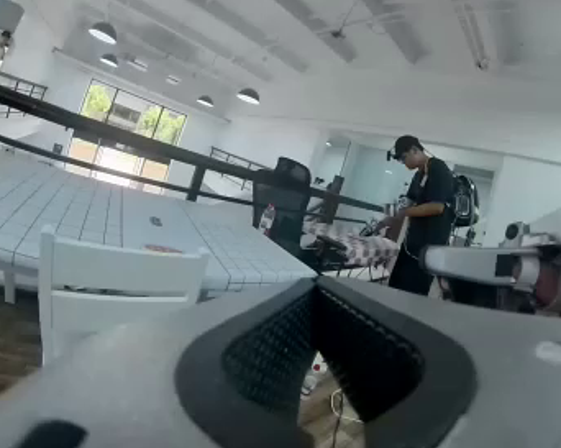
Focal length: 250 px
[INFO] 3D dist the spot at pixel column 269, row 61 to the spot at pixel column 128, row 76: 3.65 m.
[INFO] farther one between the spot at pixel column 128, row 76 and the spot at pixel column 491, row 56: The spot at pixel column 128, row 76.
[INFO] more remote of the spot at pixel column 332, row 82 and the spot at pixel column 386, row 127: The spot at pixel column 332, row 82.
[INFO] depth of the spot at pixel column 222, row 137: 6.08 m.
